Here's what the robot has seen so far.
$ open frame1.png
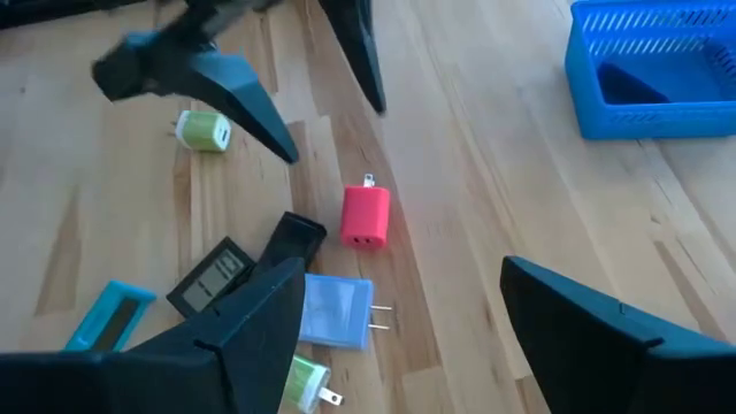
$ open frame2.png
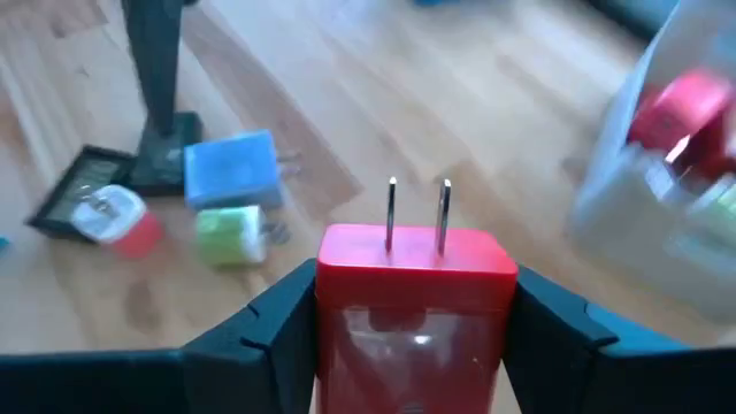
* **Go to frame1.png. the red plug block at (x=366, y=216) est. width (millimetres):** 35
